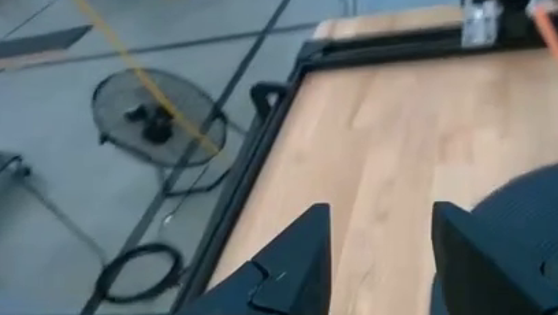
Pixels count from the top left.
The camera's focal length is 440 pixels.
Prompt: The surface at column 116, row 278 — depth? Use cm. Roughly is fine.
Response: 186 cm

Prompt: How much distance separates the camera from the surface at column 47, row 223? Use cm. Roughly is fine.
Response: 240 cm

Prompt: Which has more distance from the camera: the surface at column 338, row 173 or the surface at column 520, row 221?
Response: The surface at column 338, row 173

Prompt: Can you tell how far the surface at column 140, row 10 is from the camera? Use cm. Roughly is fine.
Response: 442 cm

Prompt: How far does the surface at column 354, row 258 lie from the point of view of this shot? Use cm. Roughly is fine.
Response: 50 cm

